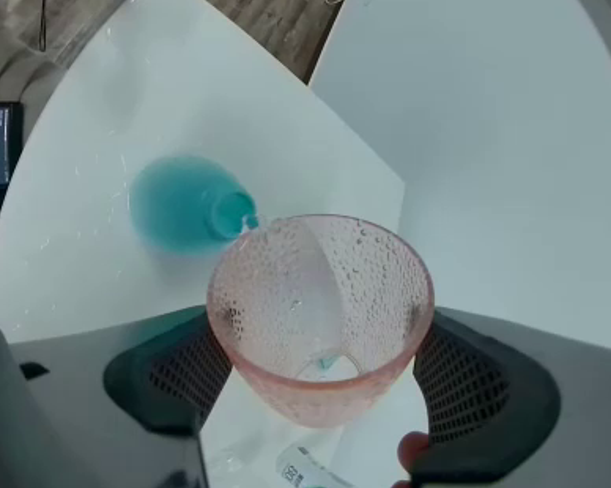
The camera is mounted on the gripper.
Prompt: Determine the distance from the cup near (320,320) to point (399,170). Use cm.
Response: 62.4 centimetres

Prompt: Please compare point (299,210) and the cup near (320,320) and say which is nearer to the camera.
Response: The cup near (320,320)

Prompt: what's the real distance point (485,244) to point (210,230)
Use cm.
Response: 54.9 centimetres

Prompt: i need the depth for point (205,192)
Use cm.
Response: 12.1 centimetres

